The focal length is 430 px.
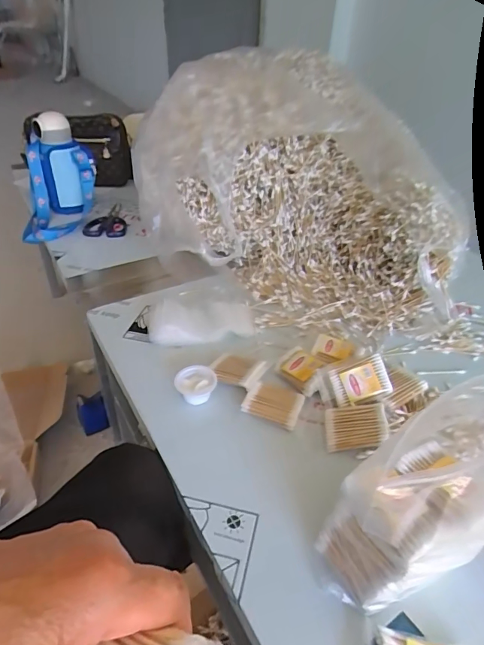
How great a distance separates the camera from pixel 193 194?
0.79m

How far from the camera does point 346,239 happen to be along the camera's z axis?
0.80 m

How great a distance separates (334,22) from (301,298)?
4.435 ft

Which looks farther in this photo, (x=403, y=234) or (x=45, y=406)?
(x=45, y=406)

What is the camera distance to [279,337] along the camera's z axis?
2.182ft

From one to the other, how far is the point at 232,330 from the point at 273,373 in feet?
0.33

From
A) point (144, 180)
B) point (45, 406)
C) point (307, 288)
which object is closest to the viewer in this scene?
point (307, 288)

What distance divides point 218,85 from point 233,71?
1.38 inches

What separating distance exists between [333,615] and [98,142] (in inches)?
42.65

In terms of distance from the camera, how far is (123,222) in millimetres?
970

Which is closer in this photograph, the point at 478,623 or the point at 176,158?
the point at 478,623

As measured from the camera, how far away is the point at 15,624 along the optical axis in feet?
0.47

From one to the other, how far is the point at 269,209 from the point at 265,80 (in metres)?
0.22

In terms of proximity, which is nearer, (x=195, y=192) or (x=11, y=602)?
(x=11, y=602)

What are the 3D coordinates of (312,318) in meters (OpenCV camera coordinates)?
(0.116, -0.007, 0.700)

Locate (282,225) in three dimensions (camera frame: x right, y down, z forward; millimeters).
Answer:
(75, -181, 792)

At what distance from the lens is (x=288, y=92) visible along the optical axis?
757 millimetres

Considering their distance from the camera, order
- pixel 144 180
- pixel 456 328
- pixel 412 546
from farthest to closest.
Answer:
1. pixel 144 180
2. pixel 456 328
3. pixel 412 546

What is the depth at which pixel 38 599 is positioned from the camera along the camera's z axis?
151 millimetres

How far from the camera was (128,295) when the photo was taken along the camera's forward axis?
77.0 cm

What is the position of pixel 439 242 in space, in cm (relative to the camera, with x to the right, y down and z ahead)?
(29.8, -12.1, 64.3)

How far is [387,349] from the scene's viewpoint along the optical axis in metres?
0.66

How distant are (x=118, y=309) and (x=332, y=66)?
1.916 ft
